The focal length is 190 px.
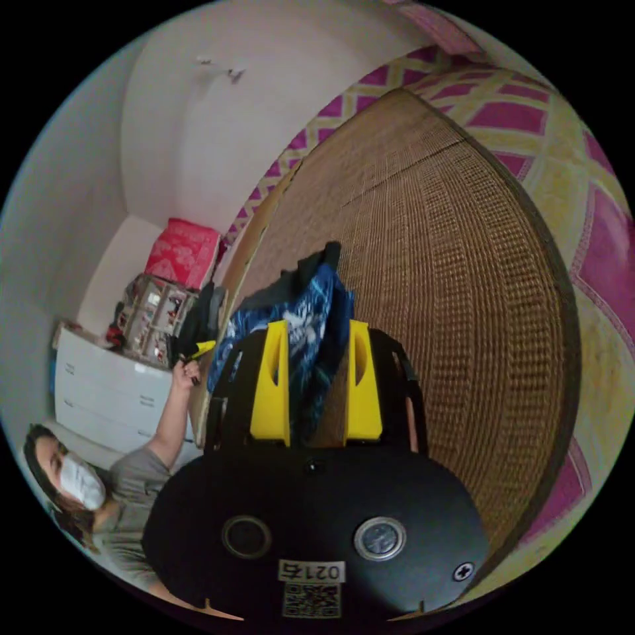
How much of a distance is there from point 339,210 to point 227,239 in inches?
127.52

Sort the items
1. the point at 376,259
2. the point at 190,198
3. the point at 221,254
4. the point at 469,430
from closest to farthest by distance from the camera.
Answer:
the point at 469,430 → the point at 376,259 → the point at 190,198 → the point at 221,254

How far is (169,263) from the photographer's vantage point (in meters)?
2.395

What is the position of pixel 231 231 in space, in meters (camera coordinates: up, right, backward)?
(1.526, -1.475, -2.689)

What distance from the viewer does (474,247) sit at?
0.170 metres

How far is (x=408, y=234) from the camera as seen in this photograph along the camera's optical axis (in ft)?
0.841

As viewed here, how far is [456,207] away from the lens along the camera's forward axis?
19.5 centimetres

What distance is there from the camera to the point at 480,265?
0.529ft

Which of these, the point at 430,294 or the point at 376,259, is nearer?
the point at 430,294

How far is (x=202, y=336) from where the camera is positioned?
2.878ft

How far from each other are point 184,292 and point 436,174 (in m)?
3.719

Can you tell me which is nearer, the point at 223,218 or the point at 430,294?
the point at 430,294

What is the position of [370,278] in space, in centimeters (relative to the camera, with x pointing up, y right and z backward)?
(7.3, 8.2, -29.3)

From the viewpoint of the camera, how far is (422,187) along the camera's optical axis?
0.828 feet

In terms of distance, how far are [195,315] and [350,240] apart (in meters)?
0.933

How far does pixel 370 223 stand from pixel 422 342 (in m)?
0.259

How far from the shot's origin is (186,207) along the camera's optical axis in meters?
2.129

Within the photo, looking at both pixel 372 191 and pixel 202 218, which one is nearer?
pixel 372 191

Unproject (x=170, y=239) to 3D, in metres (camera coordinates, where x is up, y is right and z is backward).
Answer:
(1.407, -2.548, -2.368)

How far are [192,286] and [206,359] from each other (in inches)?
91.51

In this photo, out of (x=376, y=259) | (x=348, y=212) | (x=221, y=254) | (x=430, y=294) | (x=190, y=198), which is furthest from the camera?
(x=221, y=254)

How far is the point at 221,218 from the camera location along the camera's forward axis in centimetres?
240.4

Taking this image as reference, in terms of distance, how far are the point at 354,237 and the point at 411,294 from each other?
0.198 m
